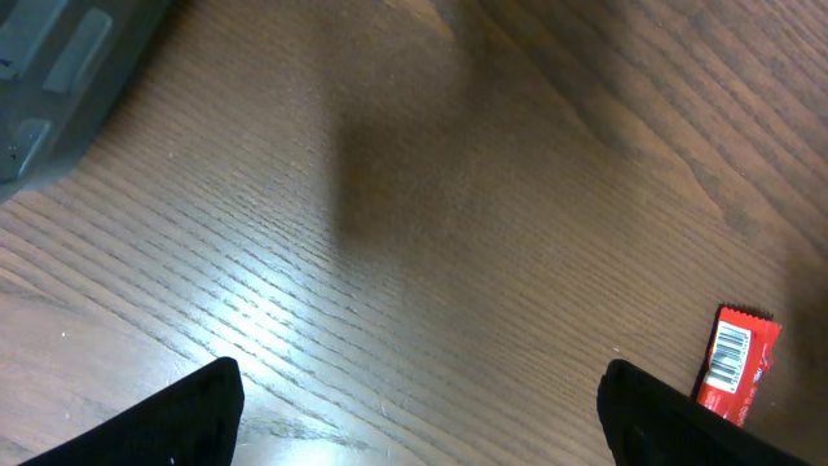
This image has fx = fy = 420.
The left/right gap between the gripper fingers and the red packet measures 17.2 centimetres to the right.
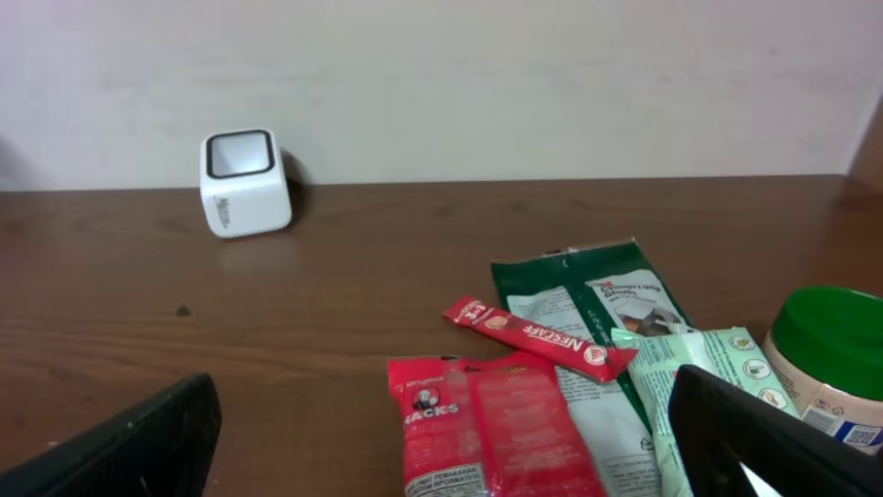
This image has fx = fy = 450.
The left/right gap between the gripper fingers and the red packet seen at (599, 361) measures 10.3 centimetres to the right.
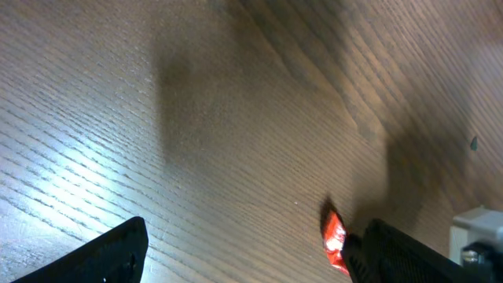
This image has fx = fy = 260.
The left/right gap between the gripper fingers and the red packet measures 7.7 centimetres to the right.
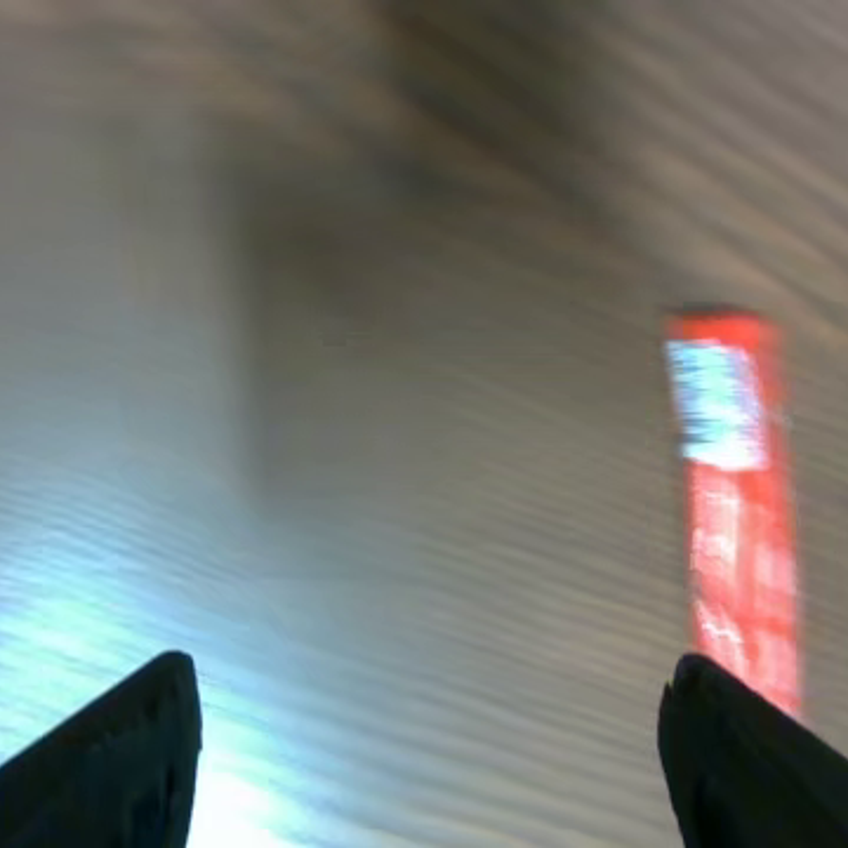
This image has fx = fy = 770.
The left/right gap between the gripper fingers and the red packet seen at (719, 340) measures 8.6 centimetres to the right.
